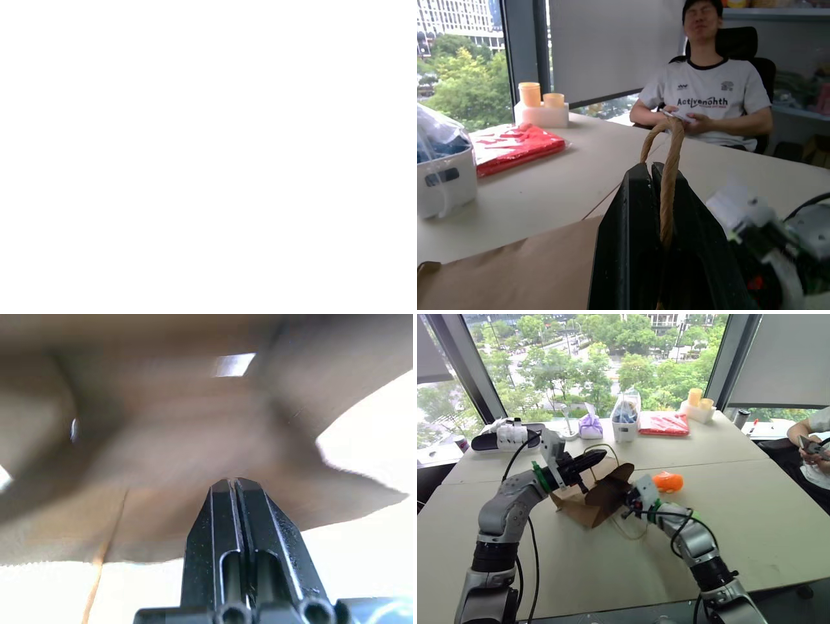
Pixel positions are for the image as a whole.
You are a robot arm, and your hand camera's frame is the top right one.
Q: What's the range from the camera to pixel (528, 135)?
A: The camera is 61.2 cm from pixel (528, 135).
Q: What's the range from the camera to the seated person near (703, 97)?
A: The camera is 100.2 cm from the seated person near (703, 97).
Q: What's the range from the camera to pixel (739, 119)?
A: The camera is 94.4 cm from pixel (739, 119).
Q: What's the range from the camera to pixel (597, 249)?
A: The camera is 5.8 cm from pixel (597, 249).
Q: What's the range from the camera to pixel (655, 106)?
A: The camera is 110.9 cm from pixel (655, 106).
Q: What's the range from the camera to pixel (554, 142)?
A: The camera is 58.5 cm from pixel (554, 142).
